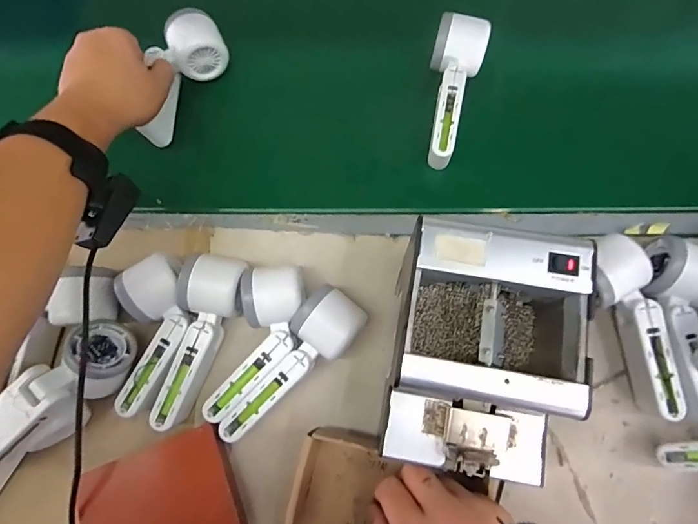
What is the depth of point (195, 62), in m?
0.456
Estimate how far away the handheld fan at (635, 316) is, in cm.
39.1
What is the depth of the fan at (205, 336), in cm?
39.9
